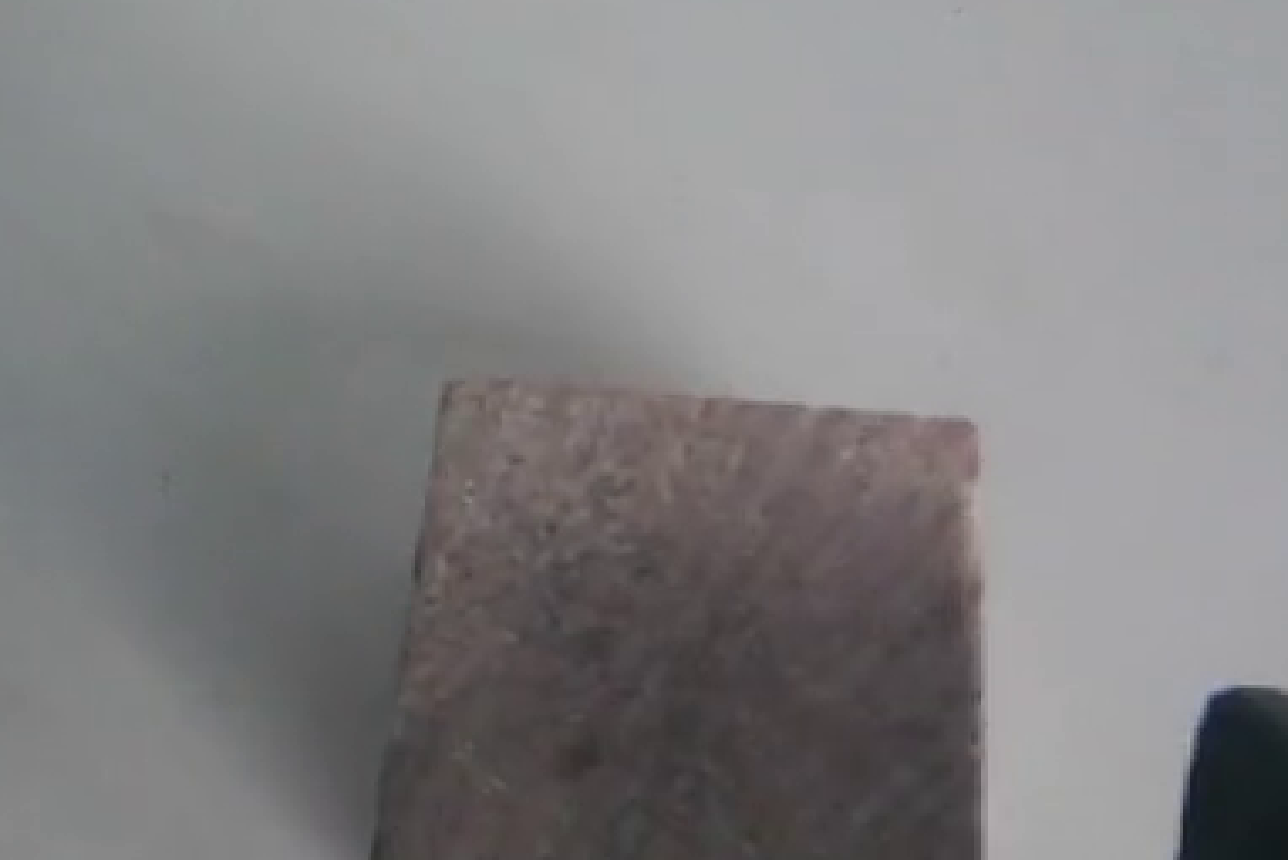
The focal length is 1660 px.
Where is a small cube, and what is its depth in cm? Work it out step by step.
Pixel: (689, 730)
Edges: (407, 650), (980, 716)
Size in the image = √((980 − 407)² + (716 − 650)²) = 577 px
True size ≈ 4.6 cm
Distance = focal length × true size ÷ size in the image = 1660 × 4.6 ÷ 577 = 13.2 cm
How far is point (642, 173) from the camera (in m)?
0.214
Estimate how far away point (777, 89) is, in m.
0.219
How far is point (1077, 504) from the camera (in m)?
0.191
